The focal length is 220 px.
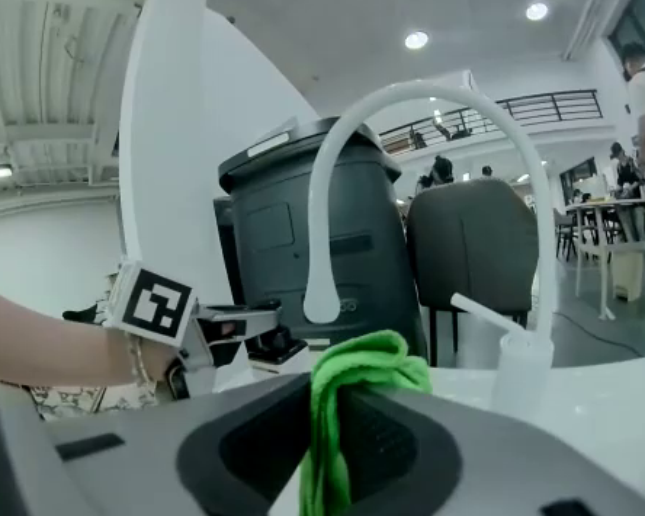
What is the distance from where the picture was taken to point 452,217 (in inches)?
22.68

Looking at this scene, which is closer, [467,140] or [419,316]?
[419,316]

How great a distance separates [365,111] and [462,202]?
0.536 m

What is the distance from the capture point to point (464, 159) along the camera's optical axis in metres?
4.233

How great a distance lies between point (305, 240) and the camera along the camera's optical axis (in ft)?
1.924

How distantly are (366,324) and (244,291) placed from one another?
0.409 meters

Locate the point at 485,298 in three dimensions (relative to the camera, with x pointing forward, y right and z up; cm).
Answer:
(58.4, 51.3, -12.3)

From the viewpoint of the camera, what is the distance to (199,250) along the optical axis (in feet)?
1.967

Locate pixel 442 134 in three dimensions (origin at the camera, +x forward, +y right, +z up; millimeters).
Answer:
(4398, 2766, 2924)

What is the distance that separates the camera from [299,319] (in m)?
0.621

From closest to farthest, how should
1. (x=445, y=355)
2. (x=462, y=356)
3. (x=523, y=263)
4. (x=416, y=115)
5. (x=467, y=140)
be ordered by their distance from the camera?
(x=523, y=263) → (x=445, y=355) → (x=462, y=356) → (x=467, y=140) → (x=416, y=115)

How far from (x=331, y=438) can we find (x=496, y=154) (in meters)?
5.855

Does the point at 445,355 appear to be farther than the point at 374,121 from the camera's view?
No

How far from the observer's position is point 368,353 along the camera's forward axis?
9.2 centimetres

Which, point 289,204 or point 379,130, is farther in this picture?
point 379,130

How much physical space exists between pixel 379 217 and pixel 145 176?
63.5 centimetres

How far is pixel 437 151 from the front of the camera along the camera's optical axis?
4415 mm

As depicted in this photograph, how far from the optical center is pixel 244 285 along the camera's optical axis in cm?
70.0

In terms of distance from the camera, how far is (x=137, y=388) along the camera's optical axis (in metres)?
0.161

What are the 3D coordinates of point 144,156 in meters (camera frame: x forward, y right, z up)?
(0.482, -0.486, 0.284)

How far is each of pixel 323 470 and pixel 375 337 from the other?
0.255 ft

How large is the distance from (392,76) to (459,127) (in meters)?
1.938

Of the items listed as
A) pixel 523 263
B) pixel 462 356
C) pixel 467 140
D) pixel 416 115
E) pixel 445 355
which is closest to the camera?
pixel 523 263
